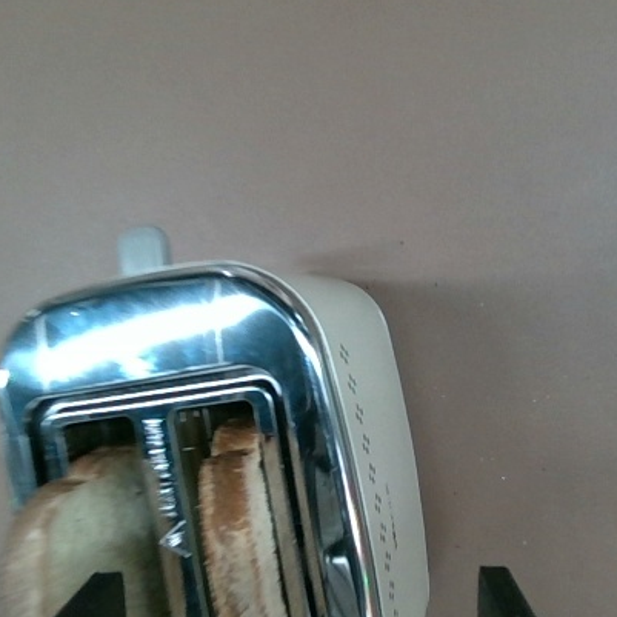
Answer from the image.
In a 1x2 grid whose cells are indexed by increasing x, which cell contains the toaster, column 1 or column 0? column 0
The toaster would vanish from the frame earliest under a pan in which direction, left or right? right
